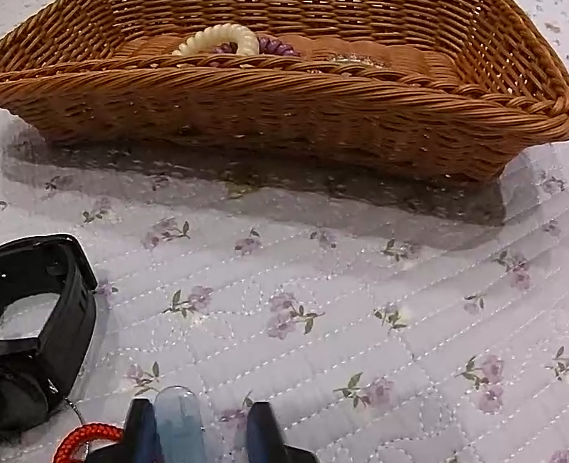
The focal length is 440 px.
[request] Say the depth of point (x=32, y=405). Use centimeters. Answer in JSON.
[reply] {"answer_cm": 10.3}
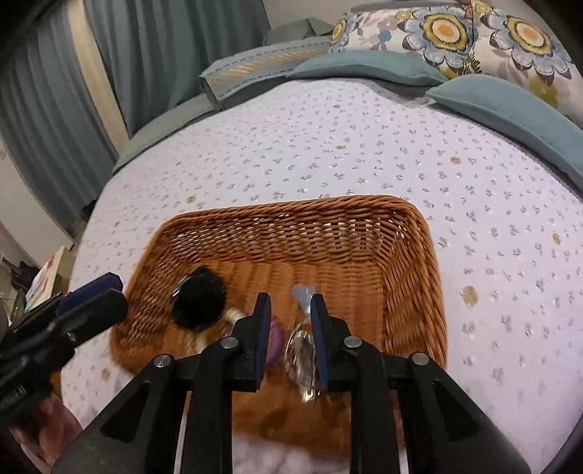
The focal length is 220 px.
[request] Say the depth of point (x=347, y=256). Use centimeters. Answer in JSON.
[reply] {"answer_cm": 21.2}
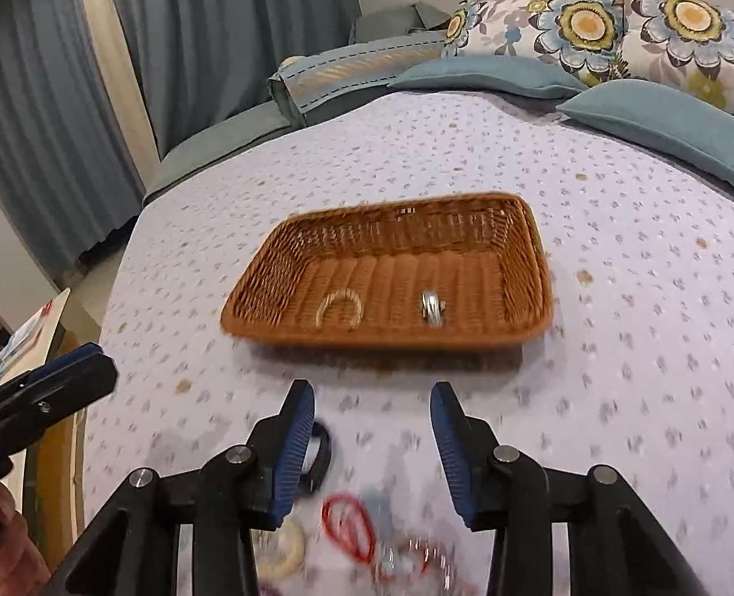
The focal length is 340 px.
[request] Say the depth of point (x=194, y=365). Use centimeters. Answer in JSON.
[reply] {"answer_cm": 34.2}
